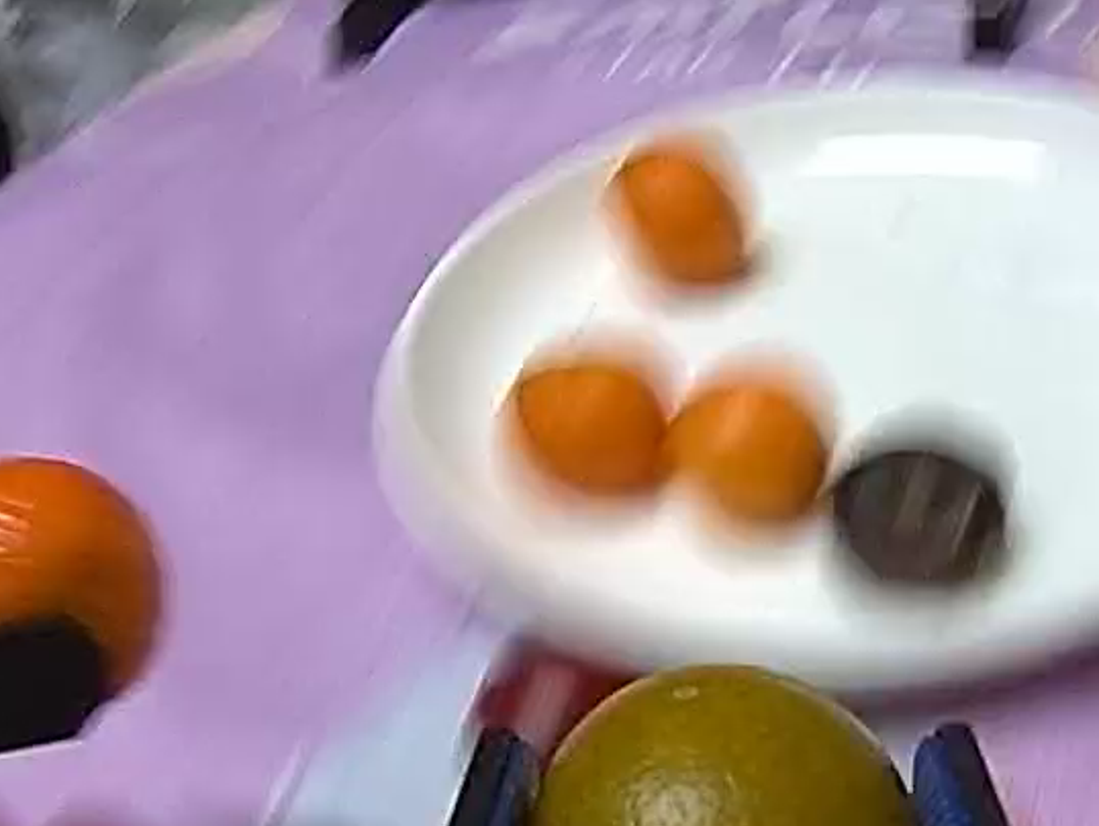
### Before the grasp: does the dark brown fruit @ (928, 516) fit within a 26 millimetres grip aperture? Yes or no?
no

### Which of the dark brown fruit @ (928, 516) and the orange @ (31, 534) is the camera farther from?
the dark brown fruit

